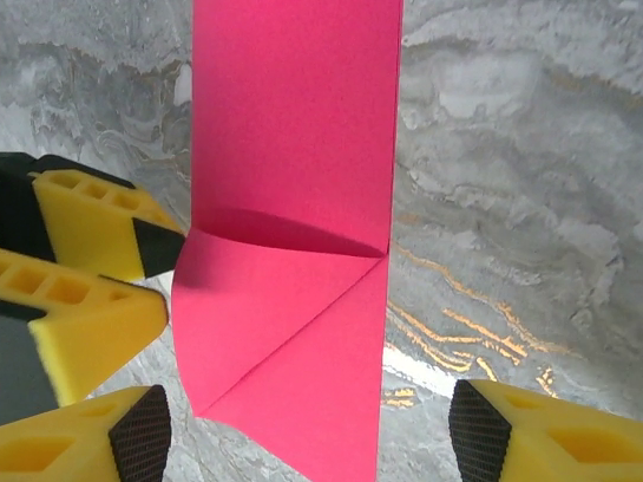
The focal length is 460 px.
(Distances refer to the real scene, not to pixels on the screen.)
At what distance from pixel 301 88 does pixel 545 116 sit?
0.251ft

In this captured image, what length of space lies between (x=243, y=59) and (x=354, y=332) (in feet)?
0.347

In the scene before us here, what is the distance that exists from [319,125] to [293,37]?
31 mm

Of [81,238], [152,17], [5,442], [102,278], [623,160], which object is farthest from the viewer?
[152,17]

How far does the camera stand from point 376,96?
0.430 ft

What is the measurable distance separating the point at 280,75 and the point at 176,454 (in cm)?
20.0

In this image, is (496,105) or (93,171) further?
(93,171)

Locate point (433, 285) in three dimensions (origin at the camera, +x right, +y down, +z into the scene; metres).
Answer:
(0.031, 0.012, 0.127)

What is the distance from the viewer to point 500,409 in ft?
0.252

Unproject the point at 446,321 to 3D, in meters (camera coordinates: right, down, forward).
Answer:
(0.034, 0.022, 0.126)

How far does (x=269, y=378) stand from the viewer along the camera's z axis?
6.90 inches

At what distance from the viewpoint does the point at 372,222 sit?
0.138 m

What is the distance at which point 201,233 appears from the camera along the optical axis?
0.181 m

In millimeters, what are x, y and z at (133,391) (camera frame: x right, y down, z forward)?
(-35, 28, 85)

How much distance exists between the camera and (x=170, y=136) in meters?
0.211

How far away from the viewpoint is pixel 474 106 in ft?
0.374

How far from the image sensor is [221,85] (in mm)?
179

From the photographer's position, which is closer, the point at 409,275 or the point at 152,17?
the point at 409,275

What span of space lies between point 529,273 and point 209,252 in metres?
0.114

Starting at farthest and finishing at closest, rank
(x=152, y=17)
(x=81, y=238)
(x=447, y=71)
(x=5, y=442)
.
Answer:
(x=152, y=17), (x=81, y=238), (x=447, y=71), (x=5, y=442)

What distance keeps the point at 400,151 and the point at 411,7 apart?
0.125 feet

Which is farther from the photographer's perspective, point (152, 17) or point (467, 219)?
point (152, 17)

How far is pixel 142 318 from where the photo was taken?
146 millimetres
